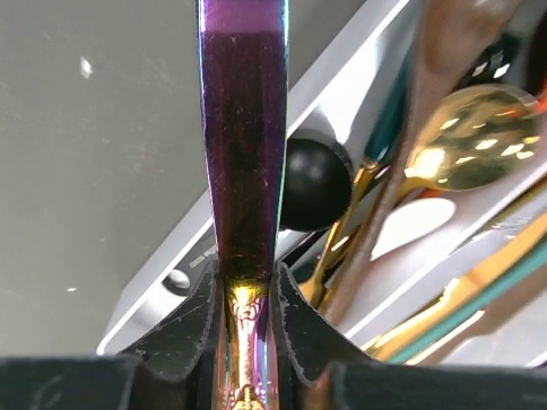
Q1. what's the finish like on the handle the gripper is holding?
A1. shiny and iridescent, like a mirror

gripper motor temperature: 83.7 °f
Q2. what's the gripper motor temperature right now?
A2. the gripper motor is at 83.7 °f.

Q3. How far is point (501, 291) located from the white compartment tray at (347, 94)? Report lengths in mm. A rough figure will do.
A3. 123

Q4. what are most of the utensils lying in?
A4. they're lying in a white tray with dividers.

Q5. Would you say point (365, 136) is behind the iridescent purple utensil at (243, 105), depth-wise, from the camera's view? Answer yes or no.
A5. Yes.

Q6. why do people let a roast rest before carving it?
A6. resting helps the meat hold onto its juices when it's cut.

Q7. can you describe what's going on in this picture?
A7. a dark gripper is holding a shiny purple utensil handle up close to the camera. behind it, a pale tray is full of mixed utensils, including gold ones and a brown wooden one. there's a plain grey surface off to the left.

Q8. What's the distance between the gold spoon at (471, 145) and the iridescent purple utensil at (243, 105)? Report lengths in mm. A rough figure will do.
A8. 99

